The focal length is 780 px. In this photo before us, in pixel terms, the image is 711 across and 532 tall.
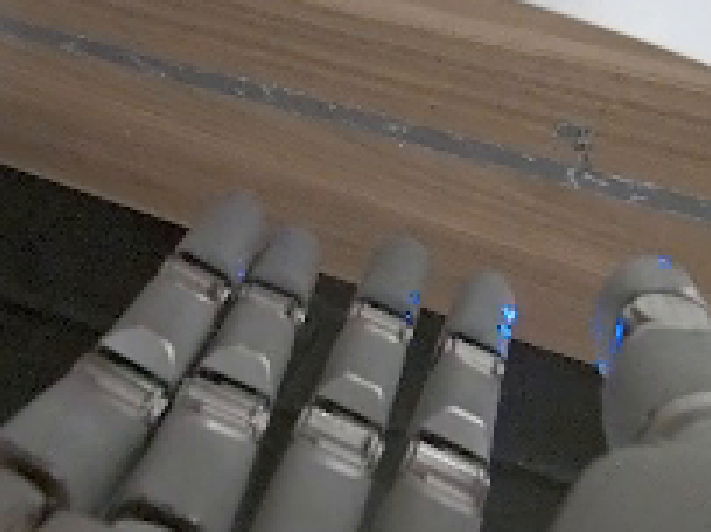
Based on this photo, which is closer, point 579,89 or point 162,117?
point 579,89

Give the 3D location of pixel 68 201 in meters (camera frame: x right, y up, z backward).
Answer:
(-0.263, 0.051, -0.720)

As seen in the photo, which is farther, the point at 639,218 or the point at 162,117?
the point at 162,117

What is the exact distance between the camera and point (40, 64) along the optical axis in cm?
44.2

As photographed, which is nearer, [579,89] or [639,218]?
[579,89]

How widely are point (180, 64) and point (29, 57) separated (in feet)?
0.388

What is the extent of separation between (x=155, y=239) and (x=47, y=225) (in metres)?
0.118

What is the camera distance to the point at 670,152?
11.03 inches

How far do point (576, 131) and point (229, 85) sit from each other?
0.162 metres

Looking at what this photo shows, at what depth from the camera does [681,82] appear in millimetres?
246

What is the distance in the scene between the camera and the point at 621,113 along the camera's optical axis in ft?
0.892

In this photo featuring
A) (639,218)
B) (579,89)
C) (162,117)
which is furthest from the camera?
(162,117)

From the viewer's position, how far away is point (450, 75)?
0.958 ft

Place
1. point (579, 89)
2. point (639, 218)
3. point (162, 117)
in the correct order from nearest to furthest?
point (579, 89), point (639, 218), point (162, 117)

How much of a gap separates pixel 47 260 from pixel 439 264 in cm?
40.5

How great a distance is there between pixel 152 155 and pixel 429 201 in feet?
0.669

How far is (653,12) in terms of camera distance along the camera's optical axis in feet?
0.654

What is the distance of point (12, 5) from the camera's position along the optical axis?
0.389 meters

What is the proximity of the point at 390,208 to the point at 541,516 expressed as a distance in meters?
0.242

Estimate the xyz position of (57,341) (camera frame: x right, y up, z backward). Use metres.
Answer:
(-0.263, -0.064, -0.676)

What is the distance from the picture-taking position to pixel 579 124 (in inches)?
11.30

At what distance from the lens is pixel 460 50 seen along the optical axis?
27.7 centimetres

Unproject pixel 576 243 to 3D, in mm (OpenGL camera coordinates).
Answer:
(103, 8, -373)
